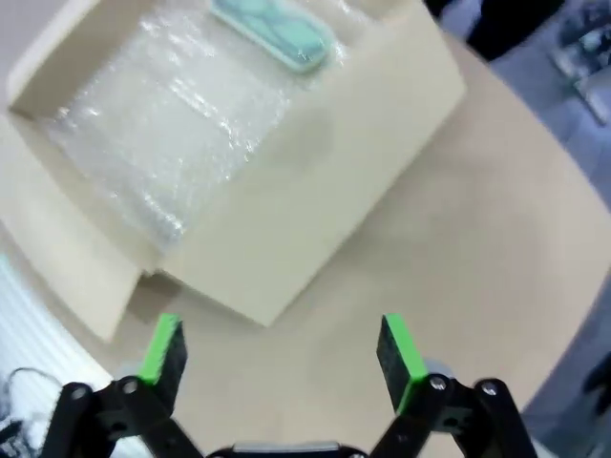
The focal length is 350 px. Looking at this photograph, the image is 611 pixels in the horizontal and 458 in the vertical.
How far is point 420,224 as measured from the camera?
35.4 centimetres

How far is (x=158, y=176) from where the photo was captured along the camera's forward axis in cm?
33.9

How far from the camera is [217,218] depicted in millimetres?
256

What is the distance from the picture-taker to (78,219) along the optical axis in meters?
0.243

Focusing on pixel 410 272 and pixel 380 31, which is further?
pixel 410 272

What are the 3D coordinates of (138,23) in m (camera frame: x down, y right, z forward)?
(-0.250, -0.197, 0.320)

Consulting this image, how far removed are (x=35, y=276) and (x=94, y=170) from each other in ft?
0.585

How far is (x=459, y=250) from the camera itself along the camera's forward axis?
35.6 centimetres

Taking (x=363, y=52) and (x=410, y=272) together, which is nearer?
(x=363, y=52)

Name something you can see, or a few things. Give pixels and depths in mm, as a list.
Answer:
- box [315,211]: 296 mm
- case [269,27]: 315 mm

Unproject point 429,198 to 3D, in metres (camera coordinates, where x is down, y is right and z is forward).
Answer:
(-0.039, 0.132, 0.355)

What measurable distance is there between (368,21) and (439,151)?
0.171 meters

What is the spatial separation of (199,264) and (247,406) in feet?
0.615

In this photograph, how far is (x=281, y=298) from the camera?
317 millimetres

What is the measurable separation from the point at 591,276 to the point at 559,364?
1.237 meters

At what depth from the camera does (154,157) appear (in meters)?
0.340

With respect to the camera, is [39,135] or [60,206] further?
[39,135]

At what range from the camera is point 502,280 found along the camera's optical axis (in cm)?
35.8
